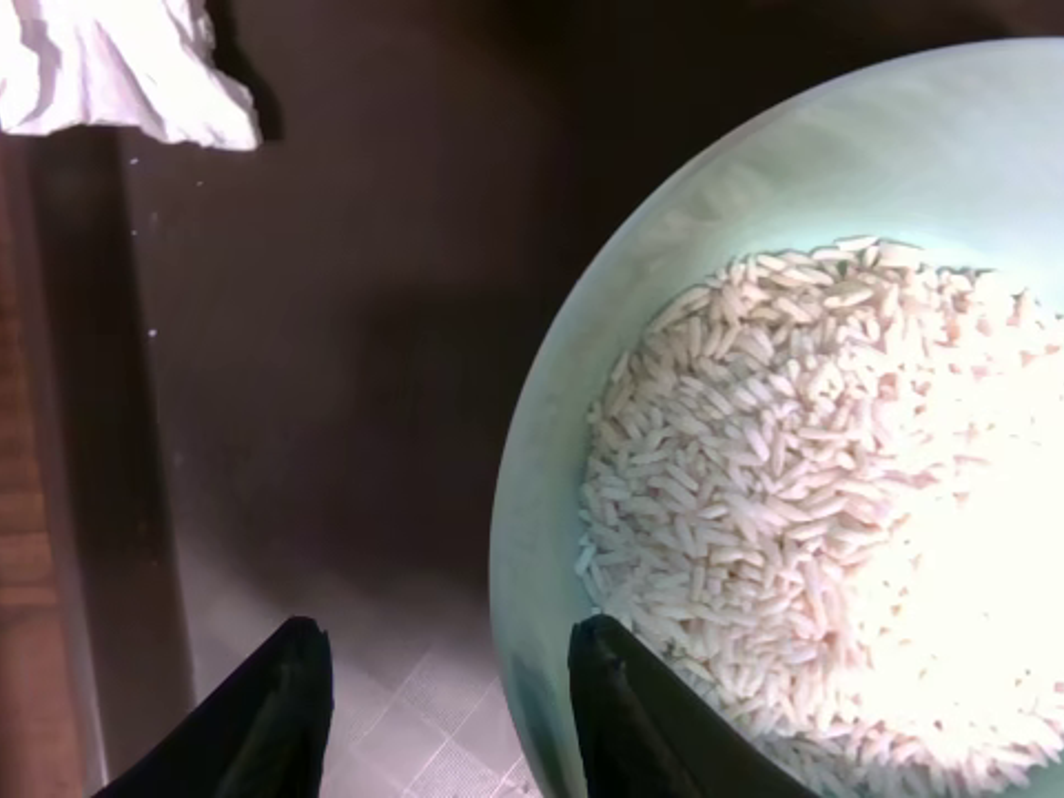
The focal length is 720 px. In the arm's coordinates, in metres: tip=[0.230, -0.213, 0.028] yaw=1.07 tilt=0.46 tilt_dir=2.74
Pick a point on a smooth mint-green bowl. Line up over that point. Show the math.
Smooth mint-green bowl: at (965, 151)
Going straight down, the gripper lands at: (445, 584)
Offset right in the picture ≈ 0.073 m
Offset up in the picture ≈ 0.070 m
Picture right, in the arm's axes = (cos(yaw), sin(yaw)) = (cos(1.07), sin(1.07)) = (0.480, 0.877)
Picture up, in the arm's axes = (-sin(yaw), cos(yaw)) = (-0.877, 0.480)
Move = offset right · picture right + offset up · picture up = 0.073 · (0.480, 0.877) + 0.070 · (-0.877, 0.480) = (-0.026, 0.098) m
Goal = tip + move = (0.230, -0.213) + (-0.026, 0.098) = (0.204, -0.115) m
Length of the move = √((-0.026)² + 0.098²) = 0.101 m
Already lined up (within 0.02 m)? 0.101 ≥ 0.02, so no
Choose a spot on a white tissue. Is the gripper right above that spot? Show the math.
White tissue: at (85, 63)
Going straight down, the gripper lands at: (445, 584)
Offset right in the picture ≈ -0.062 m
Offset up in the picture ≈ 0.089 m
Picture right, in the arm's axes = (cos(yaw), sin(yaw)) = (cos(1.07), sin(1.07)) = (0.480, 0.877)
Picture up, in the arm's axes = (-sin(yaw), cos(yaw)) = (-0.877, 0.480)
Move = offset right · picture right + offset up · picture up = -0.062 · (0.480, 0.877) + 0.089 · (-0.877, 0.480) = (-0.108, -0.012) m
Goal = tip + move = (0.230, -0.213) + (-0.108, -0.012) = (0.122, -0.225) m
Length of the move = √((-0.108)² + (-0.012)²) = 0.109 m
Lined up (within 0.02 m)? 0.109 ≥ 0.02, so no
